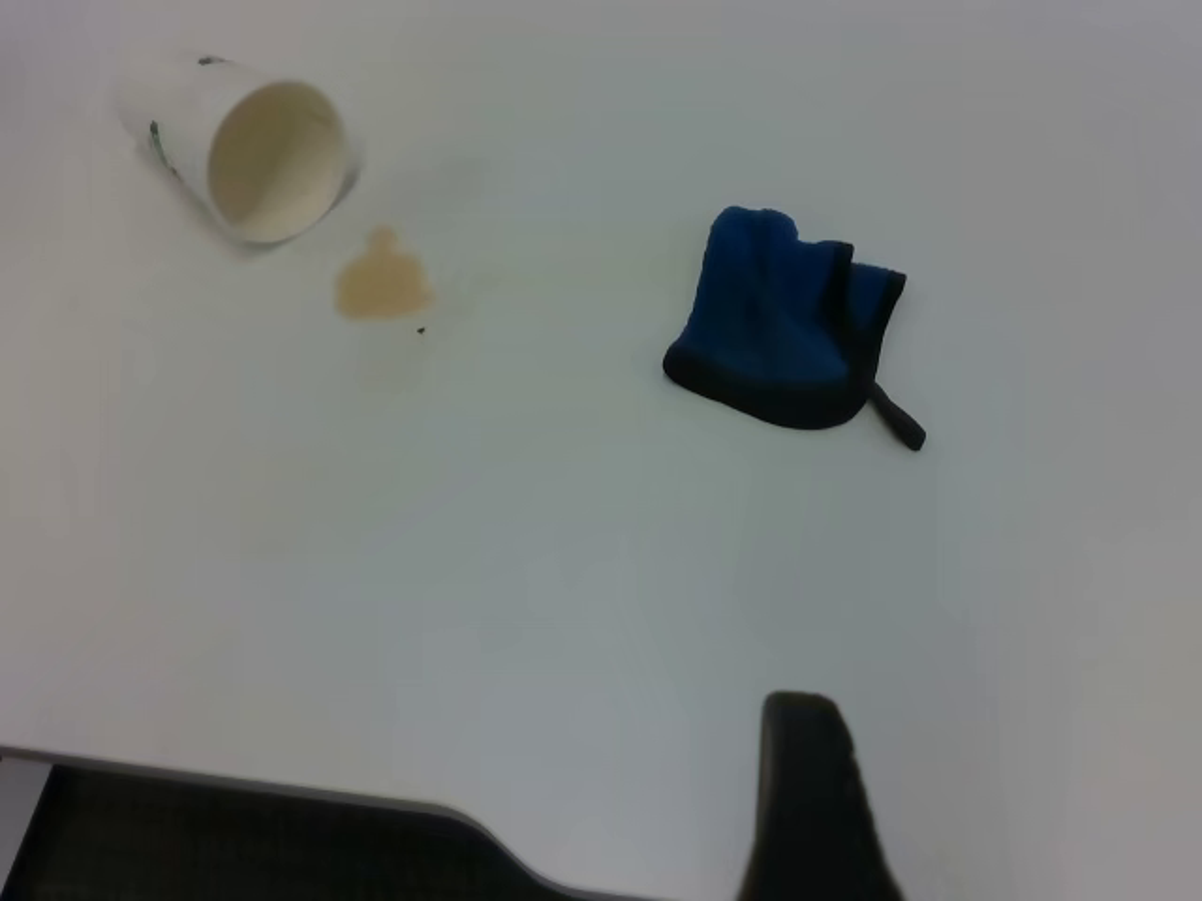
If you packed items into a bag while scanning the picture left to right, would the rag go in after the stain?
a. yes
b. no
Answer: a
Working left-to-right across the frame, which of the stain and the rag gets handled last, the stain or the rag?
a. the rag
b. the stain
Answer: a
